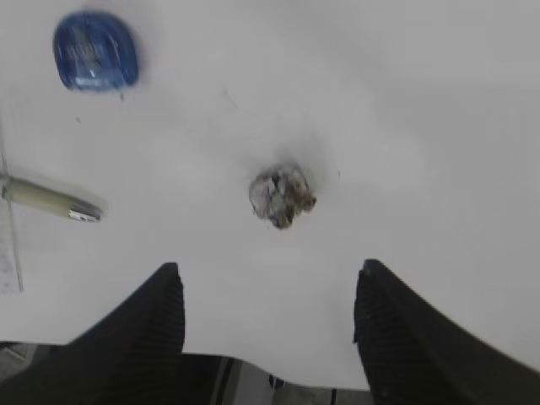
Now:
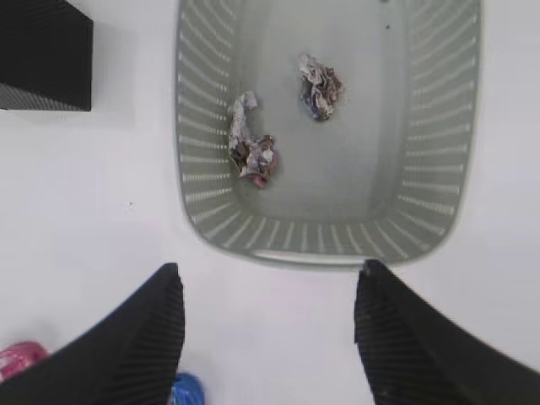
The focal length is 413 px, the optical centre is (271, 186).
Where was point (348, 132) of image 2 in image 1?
out of view
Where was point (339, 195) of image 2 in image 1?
out of view
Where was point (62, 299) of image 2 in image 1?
out of view
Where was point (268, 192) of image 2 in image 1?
out of view
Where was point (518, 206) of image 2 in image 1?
out of view
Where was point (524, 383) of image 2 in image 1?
on the gripper
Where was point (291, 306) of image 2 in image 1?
out of view
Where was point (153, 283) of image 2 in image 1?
on the gripper
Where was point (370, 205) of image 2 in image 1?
out of view
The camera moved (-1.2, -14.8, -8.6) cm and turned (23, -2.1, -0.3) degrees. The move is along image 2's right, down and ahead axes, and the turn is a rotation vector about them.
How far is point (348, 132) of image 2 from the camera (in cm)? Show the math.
Same point in image 1: out of view, so can't triangulate
Depth by eye ≈ 30.3 cm
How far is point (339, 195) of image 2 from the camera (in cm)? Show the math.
Same point in image 1: out of view, so can't triangulate
Depth by eye ≈ 30.5 cm
